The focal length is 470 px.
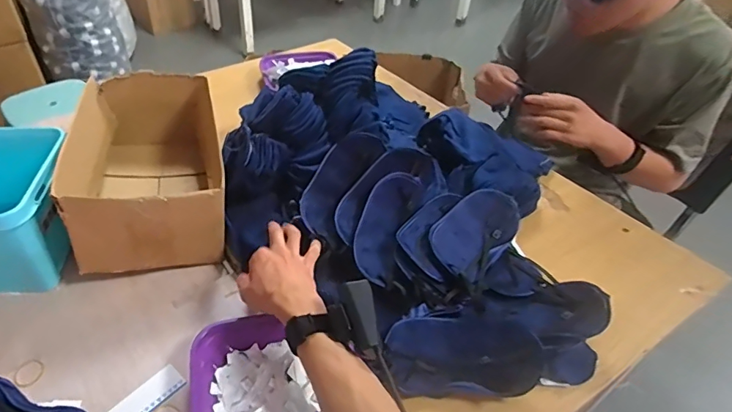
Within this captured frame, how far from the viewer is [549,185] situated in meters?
0.90

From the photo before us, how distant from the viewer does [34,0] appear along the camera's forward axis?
2.05m

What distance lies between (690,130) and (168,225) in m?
0.99

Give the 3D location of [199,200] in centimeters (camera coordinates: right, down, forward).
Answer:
(-21.2, -0.7, 57.3)

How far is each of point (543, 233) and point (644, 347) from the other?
21.8 cm

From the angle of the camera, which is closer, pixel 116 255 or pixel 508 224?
pixel 116 255

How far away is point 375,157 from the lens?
27.05 inches

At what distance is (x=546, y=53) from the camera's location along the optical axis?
108.7cm

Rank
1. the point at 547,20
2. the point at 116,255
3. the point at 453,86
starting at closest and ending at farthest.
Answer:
the point at 116,255 → the point at 547,20 → the point at 453,86

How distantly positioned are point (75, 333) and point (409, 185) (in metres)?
0.49

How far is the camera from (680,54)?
95.4 centimetres

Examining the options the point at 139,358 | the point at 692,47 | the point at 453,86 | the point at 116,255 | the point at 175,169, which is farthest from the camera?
the point at 453,86

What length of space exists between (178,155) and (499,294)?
598mm

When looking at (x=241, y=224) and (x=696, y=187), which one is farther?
(x=696, y=187)

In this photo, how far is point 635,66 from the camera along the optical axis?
3.266 feet

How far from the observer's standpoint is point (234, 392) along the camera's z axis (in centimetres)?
50.3

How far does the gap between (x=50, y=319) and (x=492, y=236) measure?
2.037 ft

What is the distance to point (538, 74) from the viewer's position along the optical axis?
1110mm

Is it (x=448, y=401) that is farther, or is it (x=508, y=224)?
(x=508, y=224)

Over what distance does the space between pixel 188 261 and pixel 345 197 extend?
24.2cm

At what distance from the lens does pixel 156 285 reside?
0.62 meters

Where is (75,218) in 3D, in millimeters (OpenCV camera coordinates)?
(-361, 15, 538)

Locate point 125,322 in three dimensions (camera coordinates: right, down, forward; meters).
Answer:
(-0.314, 0.152, 0.572)
